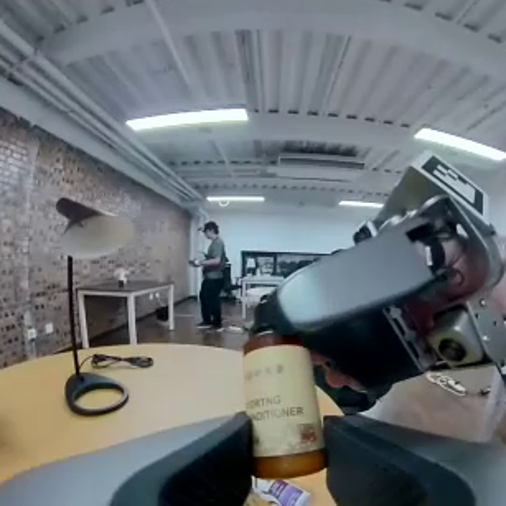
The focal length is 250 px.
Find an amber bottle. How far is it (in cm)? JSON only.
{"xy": [284, 411], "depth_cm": 9.3}
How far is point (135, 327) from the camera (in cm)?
357.5
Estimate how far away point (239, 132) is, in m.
2.86
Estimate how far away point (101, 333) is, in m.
2.94
